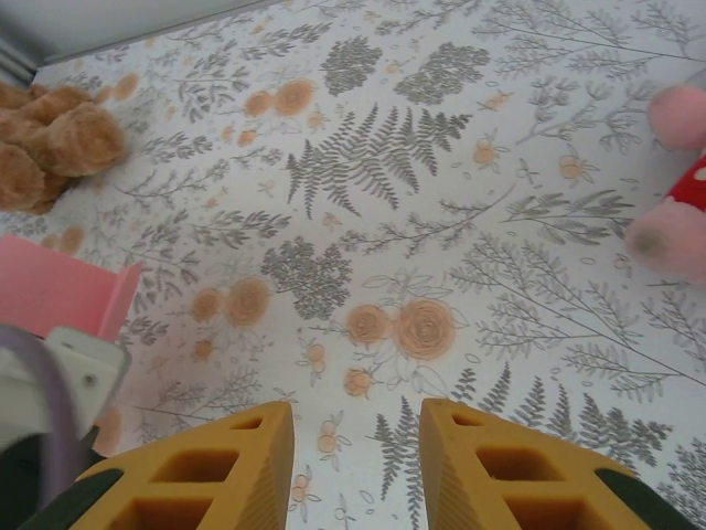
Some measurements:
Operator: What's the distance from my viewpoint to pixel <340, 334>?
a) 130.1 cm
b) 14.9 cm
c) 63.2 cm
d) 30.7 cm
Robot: d
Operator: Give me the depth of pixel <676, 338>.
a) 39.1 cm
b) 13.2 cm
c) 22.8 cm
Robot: c
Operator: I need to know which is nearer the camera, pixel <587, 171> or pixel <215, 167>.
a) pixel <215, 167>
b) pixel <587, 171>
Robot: b
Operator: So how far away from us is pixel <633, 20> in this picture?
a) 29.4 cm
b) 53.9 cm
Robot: a
